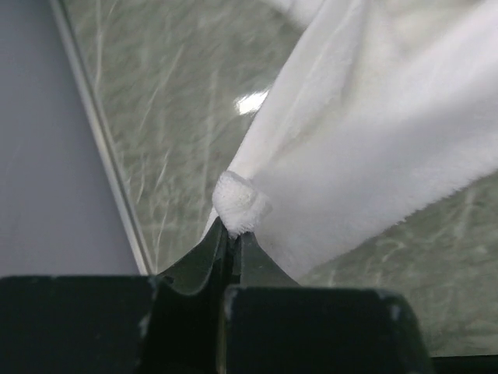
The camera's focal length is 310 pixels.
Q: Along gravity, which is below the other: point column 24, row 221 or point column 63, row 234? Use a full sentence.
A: The one that's lower is point column 63, row 234.
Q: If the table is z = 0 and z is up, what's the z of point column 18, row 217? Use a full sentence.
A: Relative to the table, the height of point column 18, row 217 is 8.5 cm.
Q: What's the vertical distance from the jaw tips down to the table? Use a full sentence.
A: The fingertips are 14.7 cm off the table.
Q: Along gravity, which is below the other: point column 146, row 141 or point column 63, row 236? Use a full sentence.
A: Of point column 146, row 141 and point column 63, row 236, point column 146, row 141 is lower.
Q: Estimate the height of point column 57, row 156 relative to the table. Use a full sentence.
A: Point column 57, row 156 is 2.7 cm above the table.
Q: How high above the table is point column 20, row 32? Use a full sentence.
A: Relative to the table, the height of point column 20, row 32 is 1.8 cm.
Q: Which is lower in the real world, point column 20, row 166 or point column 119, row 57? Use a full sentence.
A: The one that's lower is point column 119, row 57.
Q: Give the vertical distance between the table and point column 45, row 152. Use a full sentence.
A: Relative to the table, the height of point column 45, row 152 is 3.8 cm.
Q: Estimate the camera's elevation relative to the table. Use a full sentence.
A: The camera is 28.3 cm above the table.
